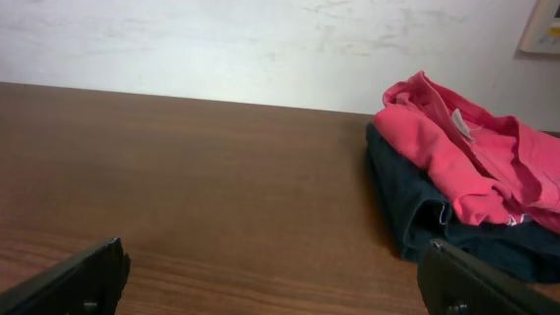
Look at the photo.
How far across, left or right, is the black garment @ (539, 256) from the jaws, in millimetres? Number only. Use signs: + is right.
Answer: 245
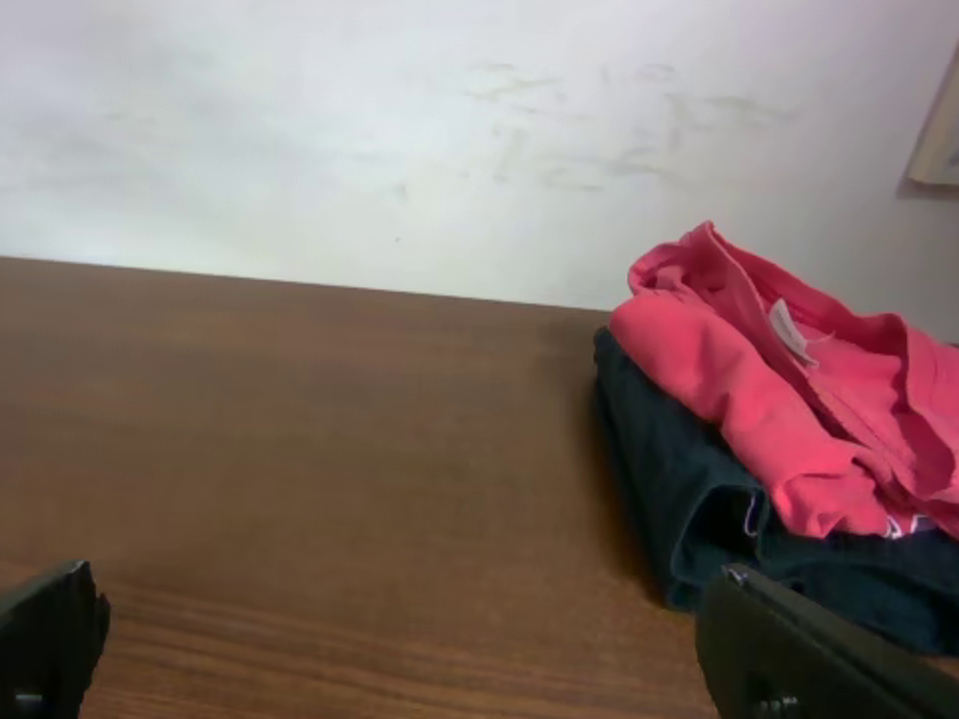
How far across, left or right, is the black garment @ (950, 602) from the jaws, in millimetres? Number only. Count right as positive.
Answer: 246
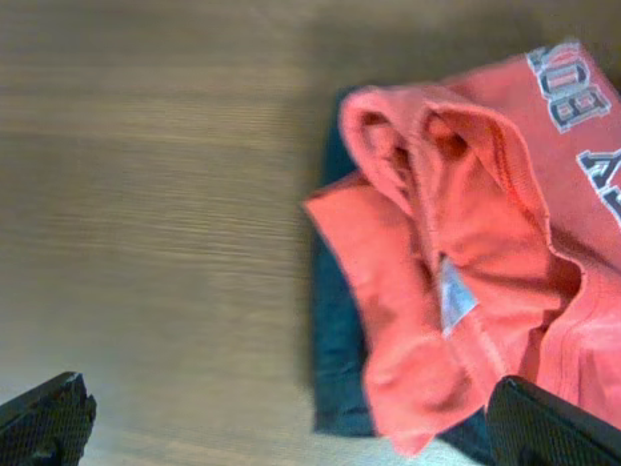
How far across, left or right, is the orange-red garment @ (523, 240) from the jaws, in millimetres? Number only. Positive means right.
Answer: 132
